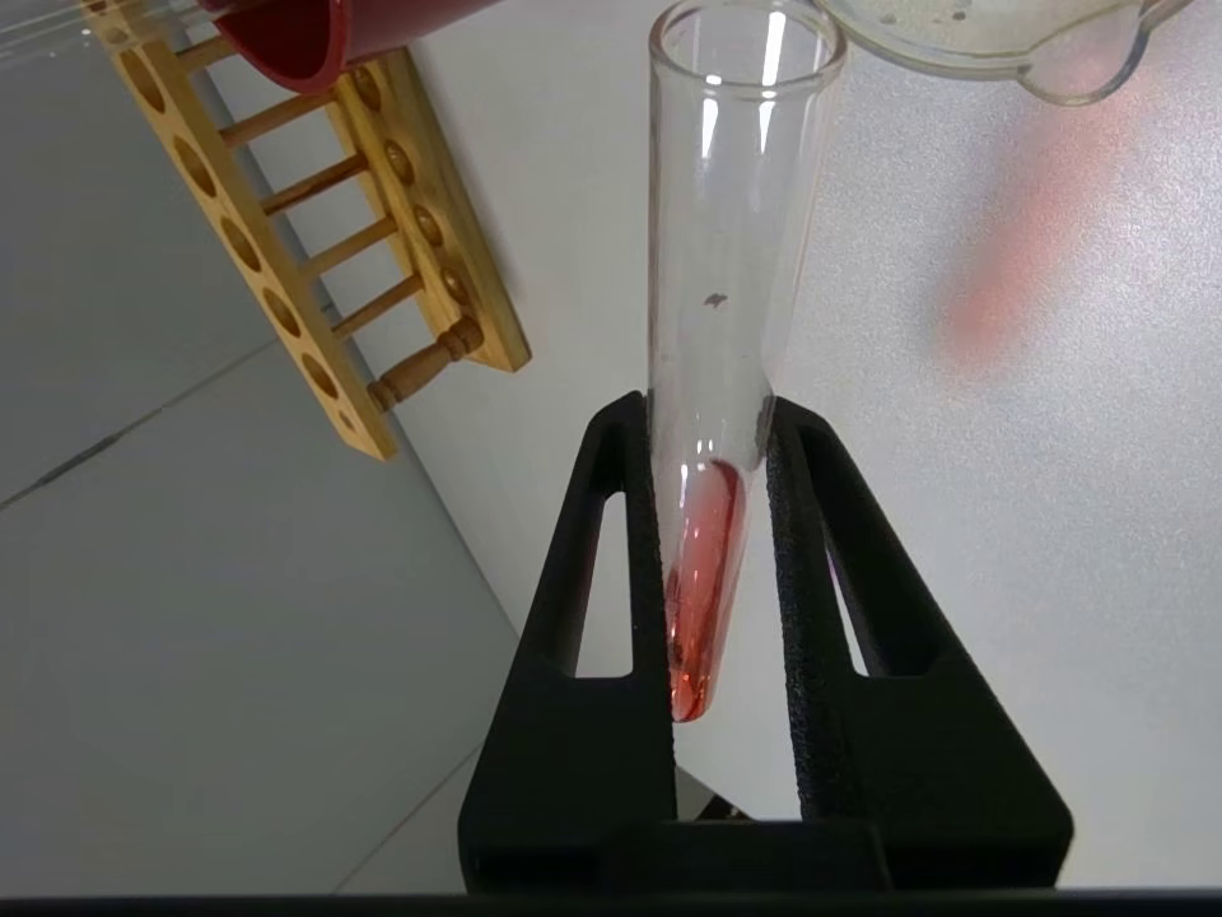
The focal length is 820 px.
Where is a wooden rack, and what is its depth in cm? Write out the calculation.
Position in the image: (376, 110)
Edge pixels: (220, 238), (431, 110)
Size in the image = sqrt((431 - 220)**2 + (238 - 110)**2) = 247 px
True size ~ 9.3 cm
Distance from the camera = focal length * true size / size in the image = 820 * 9.3 / 247 = 30.9 cm
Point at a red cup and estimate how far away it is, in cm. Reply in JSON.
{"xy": [302, 40], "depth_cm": 19.1}
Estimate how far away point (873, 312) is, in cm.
23.0
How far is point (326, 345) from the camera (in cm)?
31.6
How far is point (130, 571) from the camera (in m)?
0.504
